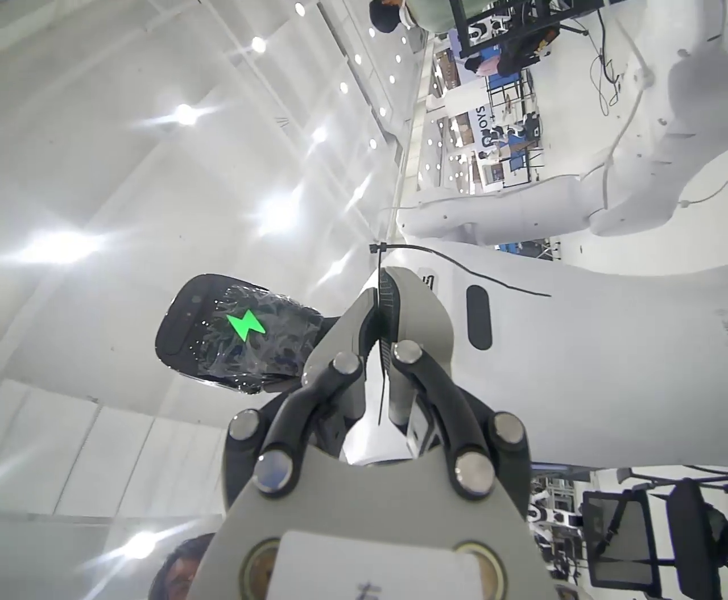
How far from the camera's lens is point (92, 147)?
246.7 centimetres

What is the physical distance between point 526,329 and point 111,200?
396.1 centimetres

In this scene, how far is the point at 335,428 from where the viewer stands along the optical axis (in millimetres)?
84

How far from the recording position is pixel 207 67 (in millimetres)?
3135

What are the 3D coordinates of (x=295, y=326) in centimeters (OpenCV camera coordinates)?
(-11.0, 5.7, 38.4)

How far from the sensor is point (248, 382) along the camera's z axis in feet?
1.26

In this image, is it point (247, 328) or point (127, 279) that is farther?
point (127, 279)

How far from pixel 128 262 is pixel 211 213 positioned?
3.599 feet

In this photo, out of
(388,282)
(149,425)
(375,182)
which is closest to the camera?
(388,282)

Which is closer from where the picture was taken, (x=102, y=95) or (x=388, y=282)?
(x=388, y=282)

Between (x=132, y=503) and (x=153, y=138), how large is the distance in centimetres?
446.2

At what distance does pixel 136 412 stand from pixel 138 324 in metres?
1.17

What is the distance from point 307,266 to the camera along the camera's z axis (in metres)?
4.42

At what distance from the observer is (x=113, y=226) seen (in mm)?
2751

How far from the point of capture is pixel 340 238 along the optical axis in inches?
192.04

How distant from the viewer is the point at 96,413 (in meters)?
2.97

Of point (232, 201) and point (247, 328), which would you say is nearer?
point (247, 328)

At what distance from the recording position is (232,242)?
3610mm

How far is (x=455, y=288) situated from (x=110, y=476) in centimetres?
490.9

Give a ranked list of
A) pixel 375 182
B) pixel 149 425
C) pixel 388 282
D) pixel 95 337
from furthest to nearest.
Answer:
pixel 375 182, pixel 149 425, pixel 95 337, pixel 388 282

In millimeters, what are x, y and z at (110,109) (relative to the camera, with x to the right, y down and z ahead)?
(-2734, -1812, 2513)

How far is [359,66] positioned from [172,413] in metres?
6.71

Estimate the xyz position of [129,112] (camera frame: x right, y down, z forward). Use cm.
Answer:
(-261.5, -184.0, 264.5)
